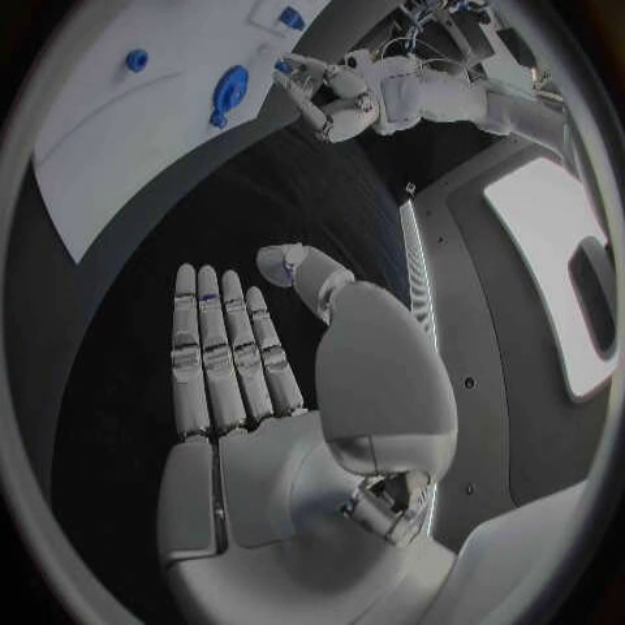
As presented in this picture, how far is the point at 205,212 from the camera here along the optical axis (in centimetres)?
55.4

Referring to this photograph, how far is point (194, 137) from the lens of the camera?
0.551 ft

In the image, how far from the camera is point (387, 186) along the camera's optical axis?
2322 millimetres

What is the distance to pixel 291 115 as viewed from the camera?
1.524ft

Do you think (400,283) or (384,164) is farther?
(384,164)

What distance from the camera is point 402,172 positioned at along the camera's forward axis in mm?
2201

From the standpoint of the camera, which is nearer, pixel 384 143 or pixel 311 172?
pixel 311 172

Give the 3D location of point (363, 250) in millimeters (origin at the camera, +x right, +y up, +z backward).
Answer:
(414, 365, -1224)

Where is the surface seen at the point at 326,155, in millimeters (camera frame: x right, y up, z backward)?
(158, 1087, -1284)

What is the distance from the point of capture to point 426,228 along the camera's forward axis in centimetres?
189.8

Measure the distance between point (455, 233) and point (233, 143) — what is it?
2237 mm

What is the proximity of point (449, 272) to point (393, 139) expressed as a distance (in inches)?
70.07

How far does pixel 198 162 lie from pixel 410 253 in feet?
7.34

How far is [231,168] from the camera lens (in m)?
0.67

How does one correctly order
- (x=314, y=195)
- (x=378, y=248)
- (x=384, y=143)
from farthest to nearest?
(x=384, y=143) → (x=378, y=248) → (x=314, y=195)

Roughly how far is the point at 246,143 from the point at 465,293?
1.84 meters

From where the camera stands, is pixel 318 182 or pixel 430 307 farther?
pixel 430 307

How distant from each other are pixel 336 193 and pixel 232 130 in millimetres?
1103

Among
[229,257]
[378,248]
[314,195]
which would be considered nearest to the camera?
[229,257]

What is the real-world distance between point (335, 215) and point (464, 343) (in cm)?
132.9

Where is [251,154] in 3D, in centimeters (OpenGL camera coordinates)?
(-30.3, 68.6, -77.4)

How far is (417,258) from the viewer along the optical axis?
179.7 cm

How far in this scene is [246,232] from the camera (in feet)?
2.16
